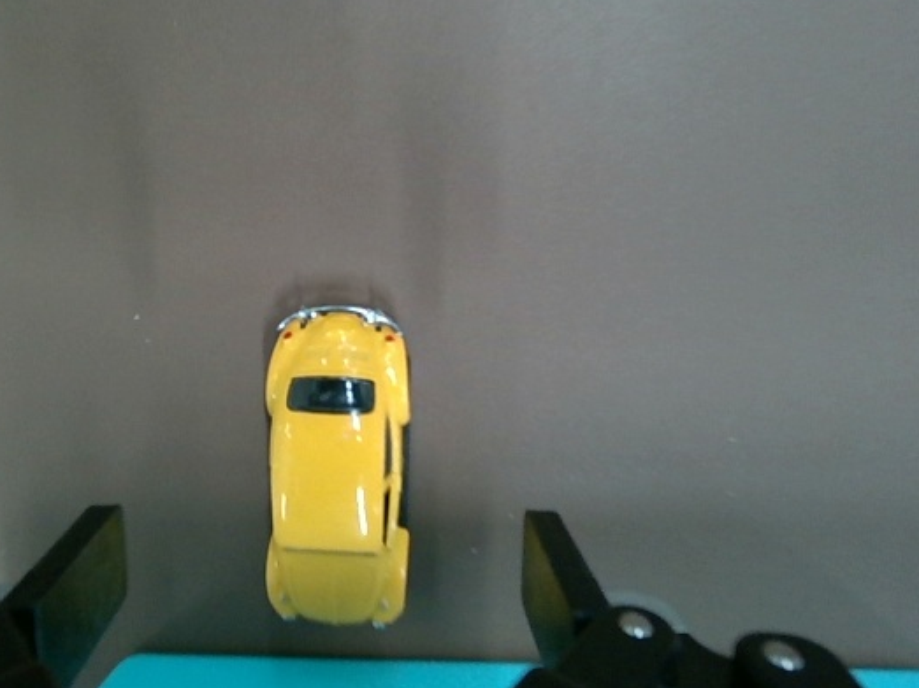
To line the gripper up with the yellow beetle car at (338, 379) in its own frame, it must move 1 in up.
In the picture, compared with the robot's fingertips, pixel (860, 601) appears lower.
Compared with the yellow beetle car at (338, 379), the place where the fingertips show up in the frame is lower.
